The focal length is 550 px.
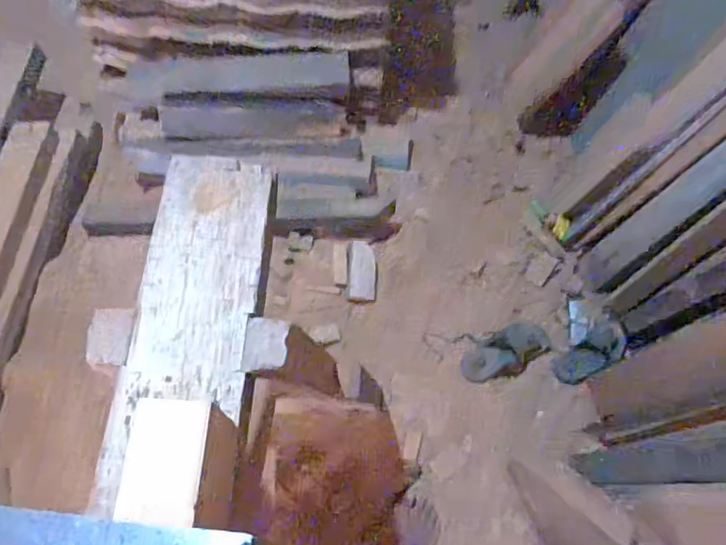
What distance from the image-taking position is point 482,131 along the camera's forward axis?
1803 millimetres

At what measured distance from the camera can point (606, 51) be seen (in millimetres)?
1668

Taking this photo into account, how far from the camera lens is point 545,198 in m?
1.766

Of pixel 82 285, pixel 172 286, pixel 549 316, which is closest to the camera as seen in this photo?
pixel 172 286

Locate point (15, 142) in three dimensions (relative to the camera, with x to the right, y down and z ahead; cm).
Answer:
(-105.1, -39.4, 167.9)

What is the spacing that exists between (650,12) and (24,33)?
1.839m

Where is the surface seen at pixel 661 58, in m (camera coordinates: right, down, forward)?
(0.827, -0.593, 1.535)

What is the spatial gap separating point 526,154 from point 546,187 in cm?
12.9

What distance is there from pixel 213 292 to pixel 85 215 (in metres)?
1.343

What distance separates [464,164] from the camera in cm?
179.7

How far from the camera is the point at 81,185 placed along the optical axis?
180.3 cm

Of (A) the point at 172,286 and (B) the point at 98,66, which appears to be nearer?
(A) the point at 172,286

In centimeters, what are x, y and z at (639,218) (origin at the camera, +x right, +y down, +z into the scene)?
(75.9, -14.8, 152.3)

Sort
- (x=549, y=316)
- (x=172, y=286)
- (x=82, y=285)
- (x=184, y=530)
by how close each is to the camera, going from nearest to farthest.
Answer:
(x=184, y=530) → (x=172, y=286) → (x=549, y=316) → (x=82, y=285)

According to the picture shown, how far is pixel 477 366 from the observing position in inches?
62.16

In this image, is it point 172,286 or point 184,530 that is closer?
point 184,530

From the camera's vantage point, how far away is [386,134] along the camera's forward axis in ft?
5.744

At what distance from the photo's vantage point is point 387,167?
5.764 feet

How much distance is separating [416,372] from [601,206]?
28.45 inches

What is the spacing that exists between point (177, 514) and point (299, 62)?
4.804 ft

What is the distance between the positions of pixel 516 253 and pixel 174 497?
140.9 centimetres

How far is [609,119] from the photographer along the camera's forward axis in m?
1.671

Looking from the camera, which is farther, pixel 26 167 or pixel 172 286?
pixel 26 167
